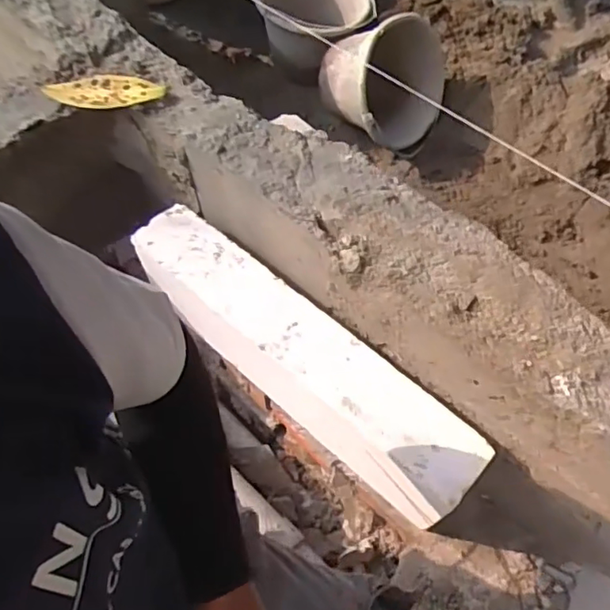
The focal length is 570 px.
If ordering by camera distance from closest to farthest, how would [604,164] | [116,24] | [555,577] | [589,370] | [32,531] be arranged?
[32,531]
[589,370]
[555,577]
[116,24]
[604,164]

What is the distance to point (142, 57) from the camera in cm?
86.5

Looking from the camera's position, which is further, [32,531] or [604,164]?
[604,164]

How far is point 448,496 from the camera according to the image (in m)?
0.658

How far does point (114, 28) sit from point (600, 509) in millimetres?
933

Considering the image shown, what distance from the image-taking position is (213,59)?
1448 millimetres

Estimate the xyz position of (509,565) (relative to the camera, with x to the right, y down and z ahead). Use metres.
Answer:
(0.281, 0.358, 0.785)

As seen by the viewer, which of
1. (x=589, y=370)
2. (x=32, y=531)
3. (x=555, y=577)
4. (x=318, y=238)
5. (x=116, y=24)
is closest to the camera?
(x=32, y=531)

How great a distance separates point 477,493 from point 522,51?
102.4 centimetres

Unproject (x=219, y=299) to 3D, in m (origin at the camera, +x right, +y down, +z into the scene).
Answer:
(-0.116, -0.007, 0.776)

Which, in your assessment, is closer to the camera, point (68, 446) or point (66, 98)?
point (68, 446)

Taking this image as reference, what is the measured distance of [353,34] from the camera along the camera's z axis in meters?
1.237

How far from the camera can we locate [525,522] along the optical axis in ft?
2.609

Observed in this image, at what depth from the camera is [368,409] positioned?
704mm

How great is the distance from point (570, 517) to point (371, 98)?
907 mm

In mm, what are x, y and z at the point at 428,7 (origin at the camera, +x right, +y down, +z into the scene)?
(299, -718, 1379)

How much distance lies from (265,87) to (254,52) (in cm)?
10.7

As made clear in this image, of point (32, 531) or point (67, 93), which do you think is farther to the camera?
point (67, 93)

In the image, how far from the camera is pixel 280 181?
739 mm

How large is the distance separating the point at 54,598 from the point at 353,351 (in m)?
0.524

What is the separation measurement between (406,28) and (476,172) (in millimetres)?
356

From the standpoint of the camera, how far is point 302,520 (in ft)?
3.057

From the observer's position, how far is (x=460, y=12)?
1.355 m
